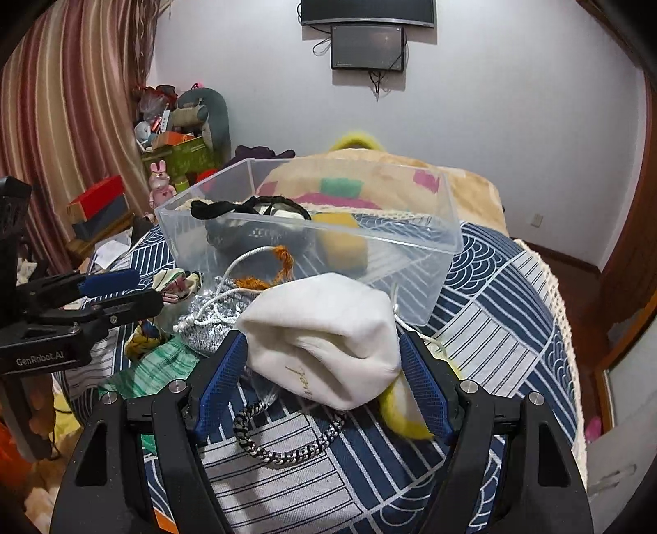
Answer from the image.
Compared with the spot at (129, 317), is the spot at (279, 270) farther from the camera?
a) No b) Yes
b) Yes
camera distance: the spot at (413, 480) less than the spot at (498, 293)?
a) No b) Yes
b) Yes
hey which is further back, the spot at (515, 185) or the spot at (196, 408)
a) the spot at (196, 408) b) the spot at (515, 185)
b) the spot at (515, 185)
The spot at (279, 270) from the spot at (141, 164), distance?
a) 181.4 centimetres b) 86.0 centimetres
a) 181.4 centimetres
